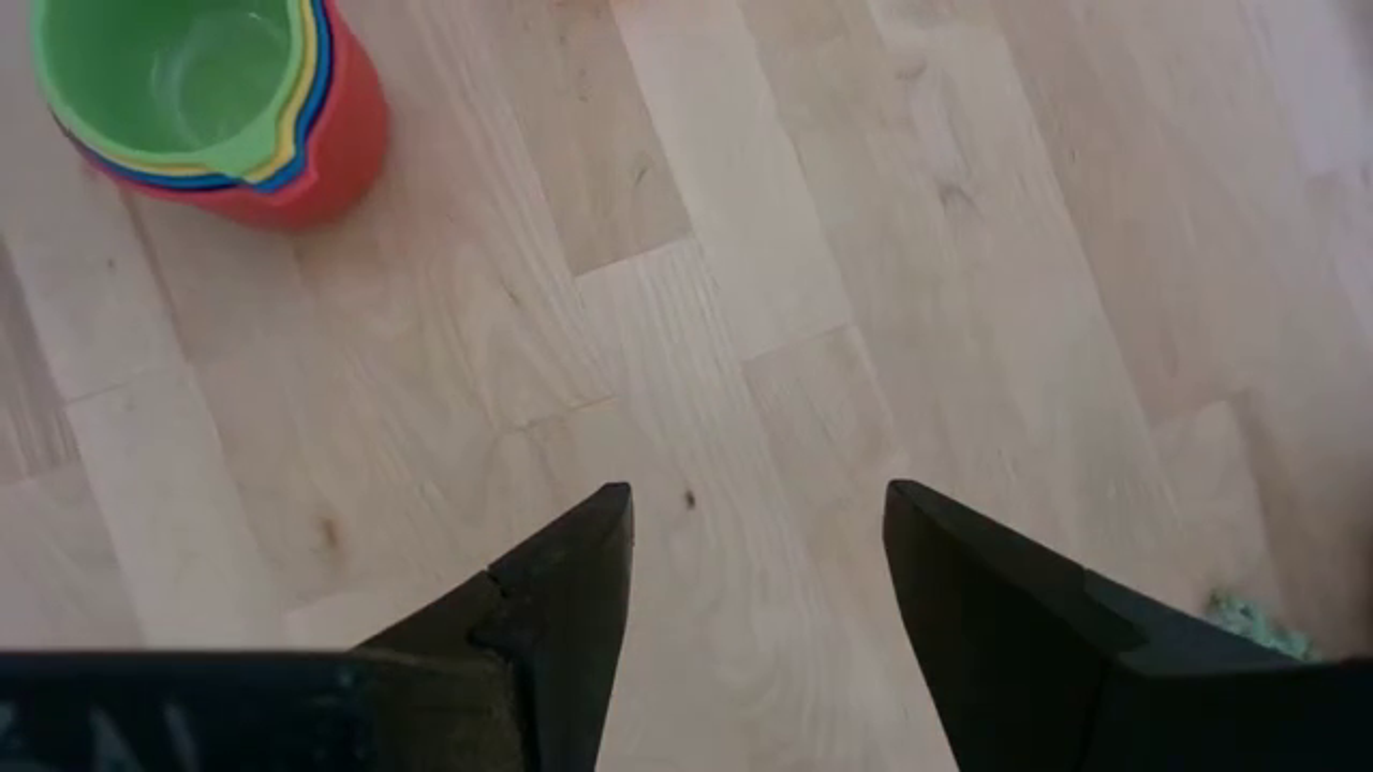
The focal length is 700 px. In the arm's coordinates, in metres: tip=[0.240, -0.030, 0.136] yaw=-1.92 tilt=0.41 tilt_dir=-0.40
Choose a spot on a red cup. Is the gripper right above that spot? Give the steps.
Red cup: at (346, 142)
Spot straight below the gripper: (709, 460)
Offset right in the picture ≈ -0.118 m
Offset up in the picture ≈ 0.103 m
Picture right, in the arm's axes = (cos(yaw), sin(yaw)) = (cos(-1.92), sin(-1.92)) = (-0.342, -0.940)
Picture up, in the arm's axes = (-sin(yaw), cos(yaw)) = (0.940, -0.342)
Move = offset right · picture right + offset up · picture up = -0.118 · (-0.342, -0.940) + 0.103 · (0.940, -0.342) = (0.137, 0.076) m
New position = tip + move = (0.240, -0.030) + (0.137, 0.076) = (0.377, 0.046) m
Length of the move = √(0.137² + 0.076²) = 0.157 m
Lined up (within 0.02 m)? 0.157 ≥ 0.02, so no
